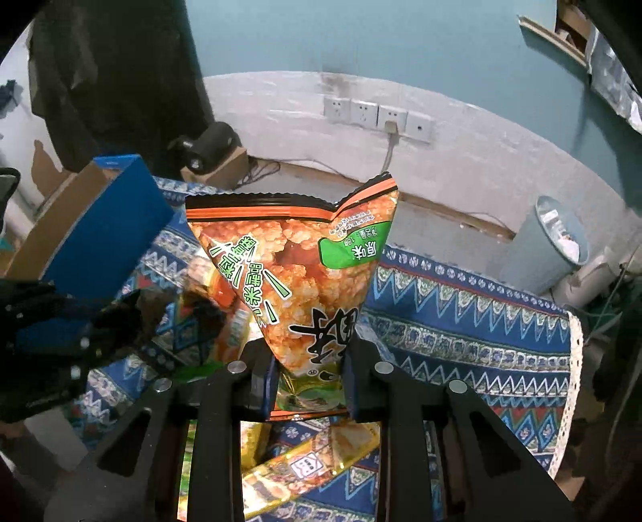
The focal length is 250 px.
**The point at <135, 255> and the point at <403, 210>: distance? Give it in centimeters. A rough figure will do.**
It comes to 78 cm.

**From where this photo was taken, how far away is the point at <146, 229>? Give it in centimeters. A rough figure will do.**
It's about 28 cm away.

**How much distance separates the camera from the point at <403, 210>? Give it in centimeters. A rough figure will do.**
It's about 80 cm away.

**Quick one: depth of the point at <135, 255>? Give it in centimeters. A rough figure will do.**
Looks like 27 cm.

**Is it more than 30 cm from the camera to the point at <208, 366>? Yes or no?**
No.

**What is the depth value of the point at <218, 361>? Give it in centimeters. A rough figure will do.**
Approximately 20 cm.

